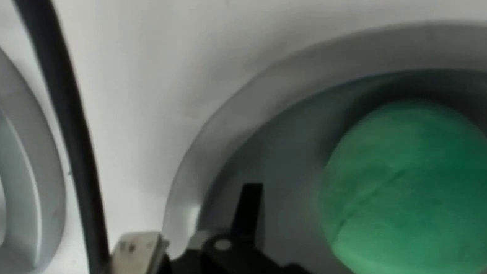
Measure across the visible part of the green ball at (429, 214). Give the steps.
Physical size: about 5.0 cm
Endpoints: (347, 132), (484, 269)
Size in pixels = sqrt((484 - 347)^2 + (269 - 132)^2) = 194 px
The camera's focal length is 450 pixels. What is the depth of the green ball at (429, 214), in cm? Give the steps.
Distance = focal length * physical size / size in pixels = 450 * 5.0 / 194 = 11.6 cm
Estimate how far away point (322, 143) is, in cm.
13.3
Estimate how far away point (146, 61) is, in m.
0.123
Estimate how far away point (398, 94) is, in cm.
12.0
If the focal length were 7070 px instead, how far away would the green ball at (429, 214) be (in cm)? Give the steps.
Distance = focal length * physical size / size in pixels = 7070 * 5.0 / 194 = 182.2 cm
